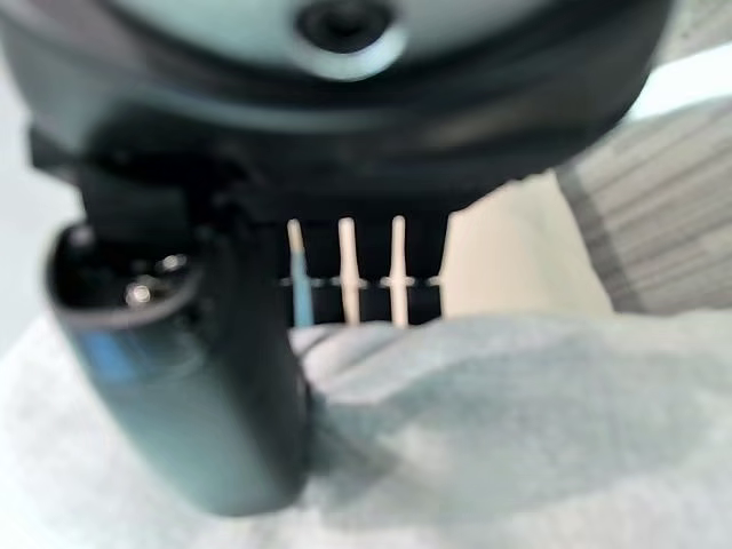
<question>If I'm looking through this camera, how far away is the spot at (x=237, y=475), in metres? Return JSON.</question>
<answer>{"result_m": 0.084}</answer>
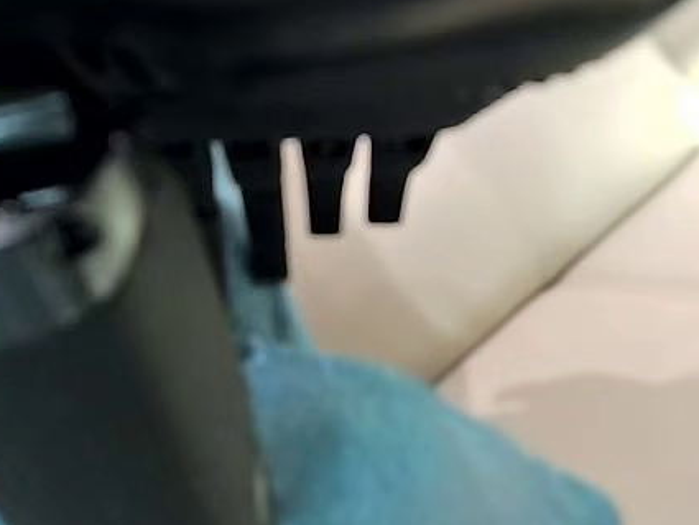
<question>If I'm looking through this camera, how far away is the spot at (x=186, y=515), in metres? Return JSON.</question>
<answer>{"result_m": 0.077}</answer>
